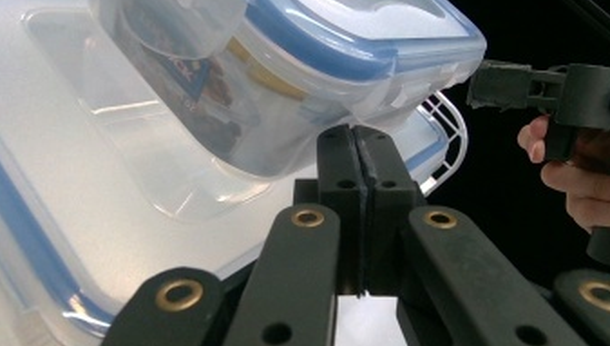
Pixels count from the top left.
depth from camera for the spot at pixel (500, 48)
Looks like 1.055m.
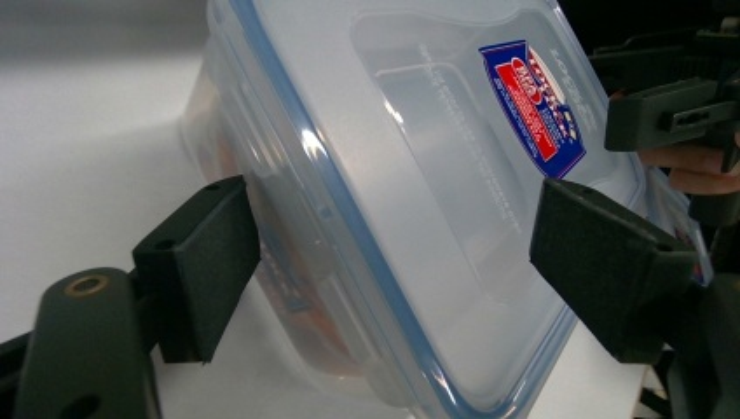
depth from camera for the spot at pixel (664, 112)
Looks like 0.155m.
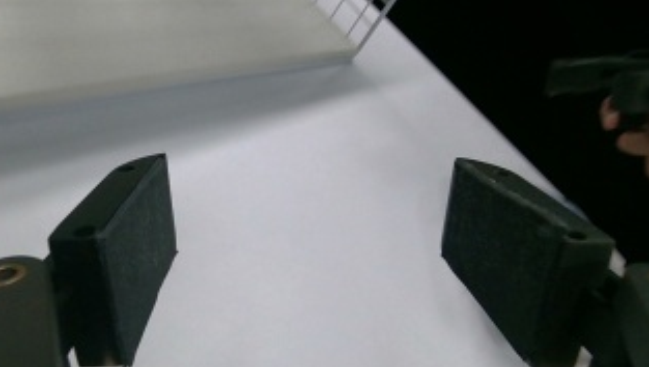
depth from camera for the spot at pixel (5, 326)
Looks like 0.055m.
